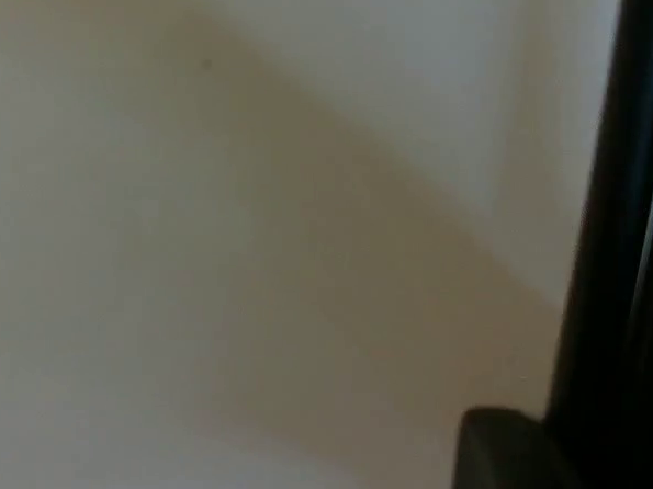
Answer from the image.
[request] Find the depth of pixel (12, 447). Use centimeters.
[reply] Approx. 12.1 cm
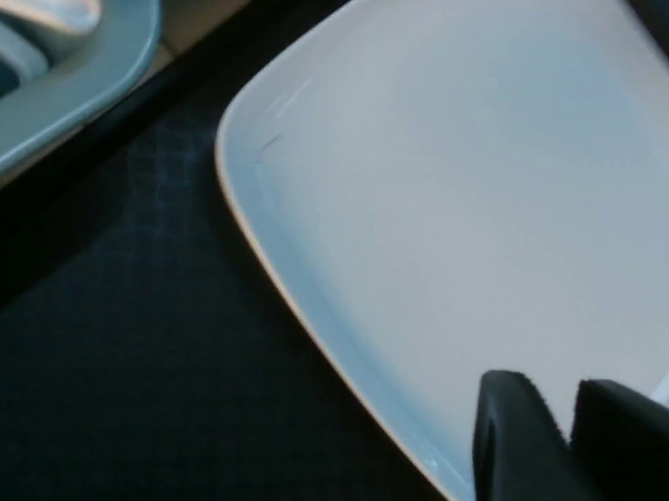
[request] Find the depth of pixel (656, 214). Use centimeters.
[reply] Approx. 32.6 cm
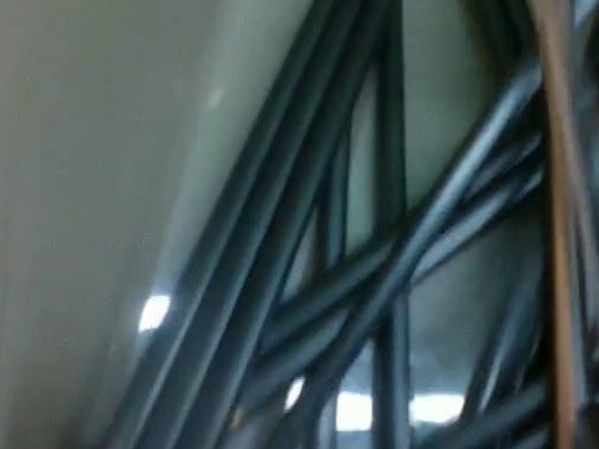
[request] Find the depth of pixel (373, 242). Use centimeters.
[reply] Approx. 19.8 cm
